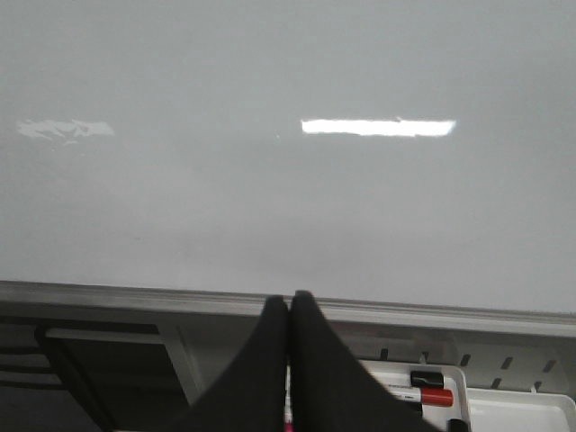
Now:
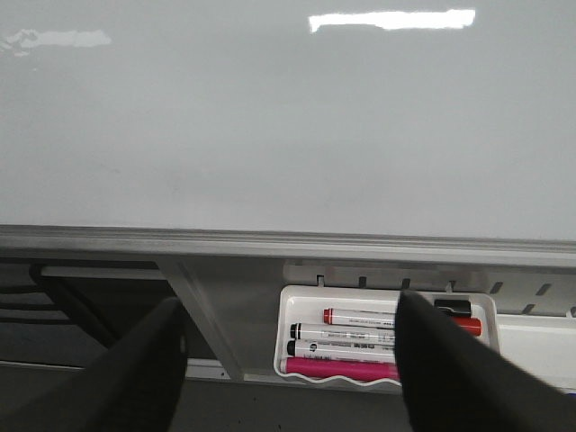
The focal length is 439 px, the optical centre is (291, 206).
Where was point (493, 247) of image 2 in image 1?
[454, 314]
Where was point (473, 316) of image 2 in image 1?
[445, 387]
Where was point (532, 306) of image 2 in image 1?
[499, 380]
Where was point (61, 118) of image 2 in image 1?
[97, 192]
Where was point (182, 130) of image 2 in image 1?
[197, 205]
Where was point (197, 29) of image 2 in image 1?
[217, 129]
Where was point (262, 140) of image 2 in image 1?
[263, 216]
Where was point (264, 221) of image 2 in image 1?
[260, 285]
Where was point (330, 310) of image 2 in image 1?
hidden
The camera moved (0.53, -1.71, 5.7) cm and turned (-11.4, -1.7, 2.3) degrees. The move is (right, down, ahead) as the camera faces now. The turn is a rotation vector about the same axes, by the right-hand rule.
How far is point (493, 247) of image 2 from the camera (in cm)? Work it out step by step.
Same point in image 1: (454, 314)
Lens distortion: small
Without the rotation = (454, 314) rotated by (11.4, 1.7, -2.3) degrees = (467, 219)
Disparity in y = 219 - 247 = -28 px
Pixels from centre = 219 - 206 = 13 px
Depth = (focal length * move down - pixels from centre * move ahead) / disparity = (439 * (-1.71) - 13 * 5.7) / (-28) = (-750.69 - 74.1) / (-28) = -824.79 / (-28) = 29.5 cm
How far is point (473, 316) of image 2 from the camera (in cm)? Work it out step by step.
Same point in image 1: (445, 387)
Lens distortion: small
Without the rotation = (445, 387) rotated by (11.4, 1.7, -2.3) degrees = (456, 287)
Disparity in y = 287 - 316 = -29 px
Pixels from centre = 287 - 206 = 81 px
Depth = (focal length * move down - pixels from centre * move ahead) / disparity = (439 * (-1.71) - 81 * 5.7) / (-29) = (-750.69 - 461.7) / (-29) = -1212.39 / (-29) = 41.8 cm
